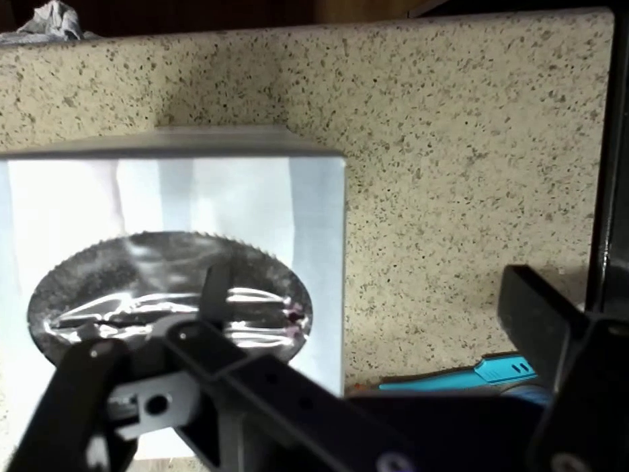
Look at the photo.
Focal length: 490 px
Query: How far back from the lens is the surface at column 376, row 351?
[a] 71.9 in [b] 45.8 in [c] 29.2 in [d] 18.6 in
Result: d
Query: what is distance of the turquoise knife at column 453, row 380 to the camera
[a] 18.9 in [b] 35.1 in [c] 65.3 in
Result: a
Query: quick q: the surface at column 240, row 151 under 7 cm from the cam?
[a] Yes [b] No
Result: b
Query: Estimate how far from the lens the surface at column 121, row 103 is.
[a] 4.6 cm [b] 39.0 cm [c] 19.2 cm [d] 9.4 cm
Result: b
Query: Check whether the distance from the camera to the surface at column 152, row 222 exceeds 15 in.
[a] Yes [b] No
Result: b
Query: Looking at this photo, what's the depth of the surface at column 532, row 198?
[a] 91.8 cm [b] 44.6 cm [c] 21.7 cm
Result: b
